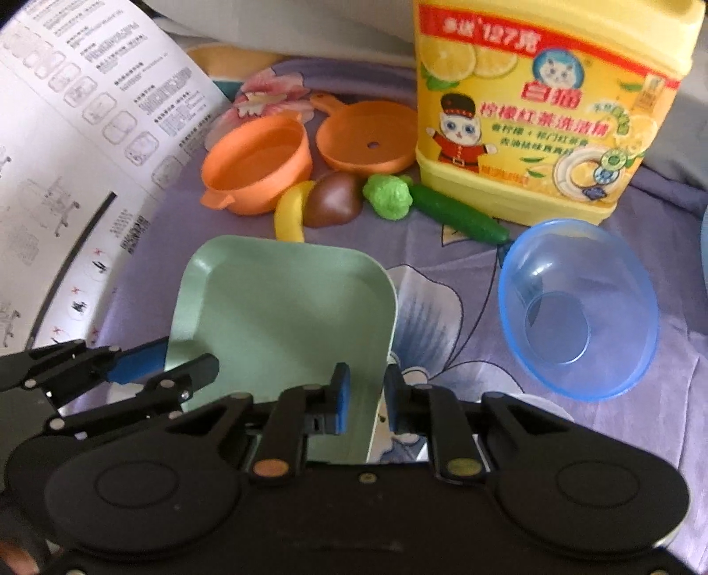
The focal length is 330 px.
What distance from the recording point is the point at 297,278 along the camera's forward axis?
170mm

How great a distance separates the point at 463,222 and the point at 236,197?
164 mm

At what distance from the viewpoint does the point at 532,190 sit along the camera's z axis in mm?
180

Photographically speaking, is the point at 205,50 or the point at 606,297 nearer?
the point at 606,297

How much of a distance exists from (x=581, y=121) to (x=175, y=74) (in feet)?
1.49

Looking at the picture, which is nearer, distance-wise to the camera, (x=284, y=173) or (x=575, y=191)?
(x=575, y=191)

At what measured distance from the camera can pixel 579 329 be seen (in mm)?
180

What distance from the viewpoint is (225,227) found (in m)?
0.25

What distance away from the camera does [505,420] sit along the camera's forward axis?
72mm

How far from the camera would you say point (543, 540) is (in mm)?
34

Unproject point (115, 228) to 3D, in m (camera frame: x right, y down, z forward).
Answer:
(-0.272, -0.068, 0.274)

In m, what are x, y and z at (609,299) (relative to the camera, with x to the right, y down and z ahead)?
(0.169, 0.006, 0.183)

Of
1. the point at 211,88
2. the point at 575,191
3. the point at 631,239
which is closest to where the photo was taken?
the point at 575,191

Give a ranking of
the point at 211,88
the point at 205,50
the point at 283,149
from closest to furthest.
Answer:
the point at 283,149
the point at 205,50
the point at 211,88

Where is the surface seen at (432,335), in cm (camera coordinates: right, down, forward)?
(4.0, 2.6, 19.4)

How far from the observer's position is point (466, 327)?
193 millimetres

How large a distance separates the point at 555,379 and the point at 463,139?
15.1 centimetres

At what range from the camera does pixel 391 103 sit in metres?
0.26

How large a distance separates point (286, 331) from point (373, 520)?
0.433ft

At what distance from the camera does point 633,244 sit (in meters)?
0.20

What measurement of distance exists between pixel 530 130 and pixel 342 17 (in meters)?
0.20

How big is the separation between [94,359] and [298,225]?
0.16 meters
